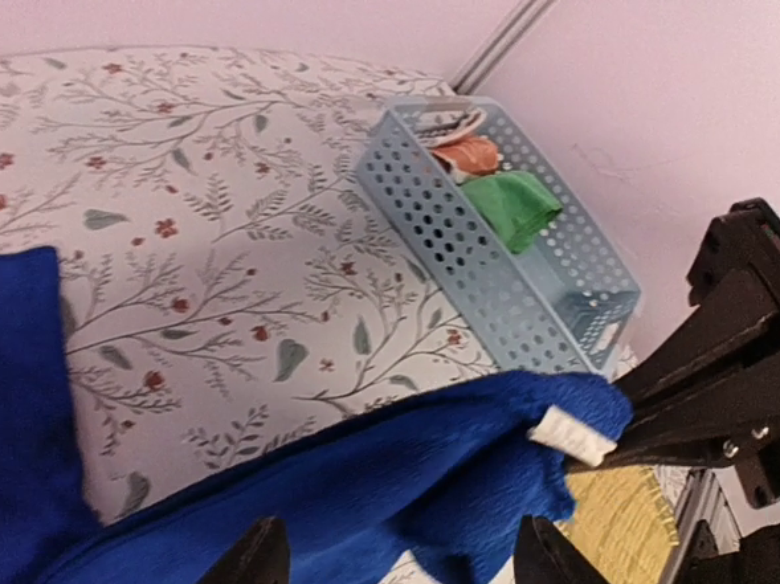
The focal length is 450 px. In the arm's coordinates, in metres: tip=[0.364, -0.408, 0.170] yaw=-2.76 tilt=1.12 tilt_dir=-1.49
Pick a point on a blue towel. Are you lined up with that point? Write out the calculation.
Blue towel: at (436, 473)
Where the gripper would land if lowered straight down: (243, 551)
Offset right in the picture: about 0.013 m
Offset up in the picture: about 0.019 m
Picture right, in the arm's axes = (cos(yaw), sin(yaw)) = (cos(-2.76), sin(-2.76)) = (-0.928, -0.372)
Picture up, in the arm's axes = (-sin(yaw), cos(yaw)) = (0.372, -0.928)
Move = offset right * picture right + offset up * picture up = 0.013 * (-0.928, -0.372) + 0.019 * (0.372, -0.928) = (-0.005, -0.022) m
New position = tip + move = (0.364, -0.408) + (-0.005, -0.022) = (0.359, -0.430) m
Length of the move = sqrt((-0.005)^2 + (-0.022)^2) = 0.023 m
Lined up (within 0.02 m)? 0.023 >= 0.02, so no
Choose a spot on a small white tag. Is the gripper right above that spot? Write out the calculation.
Small white tag: at (559, 431)
Where the gripper would land if lowered straight down: (243, 551)
Offset right in the picture: about 0.032 m
Offset up in the picture: about 0.025 m
Picture right, in the arm's axes = (cos(yaw), sin(yaw)) = (cos(-2.76), sin(-2.76)) = (-0.928, -0.372)
Picture up, in the arm's axes = (-sin(yaw), cos(yaw)) = (0.372, -0.928)
Move = offset right * picture right + offset up * picture up = 0.032 * (-0.928, -0.372) + 0.025 * (0.372, -0.928) = (-0.020, -0.035) m
New position = tip + move = (0.364, -0.408) + (-0.020, -0.035) = (0.344, -0.443) m
Length of the move = sqrt((-0.020)^2 + (-0.035)^2) = 0.040 m
Lined up (within 0.02 m)? 0.040 >= 0.02, so no
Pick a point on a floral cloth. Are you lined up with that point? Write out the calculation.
Floral cloth: at (248, 307)
Where the gripper would land if lowered straight down: (243, 551)
Offset right in the picture: about -0.018 m
Offset up in the picture: about 0.153 m
Picture right, in the arm's axes = (cos(yaw), sin(yaw)) = (cos(-2.76), sin(-2.76)) = (-0.928, -0.372)
Picture up, in the arm's axes = (-sin(yaw), cos(yaw)) = (0.372, -0.928)
Move = offset right * picture right + offset up * picture up = -0.018 * (-0.928, -0.372) + 0.153 * (0.372, -0.928) = (0.074, -0.135) m
New position = tip + move = (0.364, -0.408) + (0.074, -0.135) = (0.438, -0.543) m
Length of the move = sqrt(0.074^2 + (-0.135)^2) = 0.154 m
Lined up (within 0.02 m)? 0.154 >= 0.02, so no
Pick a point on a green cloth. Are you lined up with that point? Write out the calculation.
Green cloth: at (515, 204)
Where the gripper would land if lowered straight down: (243, 551)
Offset right in the picture: about 0.190 m
Offset up in the picture: about 0.310 m
Picture right, in the arm's axes = (cos(yaw), sin(yaw)) = (cos(-2.76), sin(-2.76)) = (-0.928, -0.372)
Picture up, in the arm's axes = (-sin(yaw), cos(yaw)) = (0.372, -0.928)
Move = offset right * picture right + offset up * picture up = 0.190 * (-0.928, -0.372) + 0.310 * (0.372, -0.928) = (-0.061, -0.358) m
New position = tip + move = (0.364, -0.408) + (-0.061, -0.358) = (0.303, -0.766) m
Length of the move = sqrt((-0.061)^2 + (-0.358)^2) = 0.363 m
Lined up (within 0.02 m)? 0.363 >= 0.02, so no
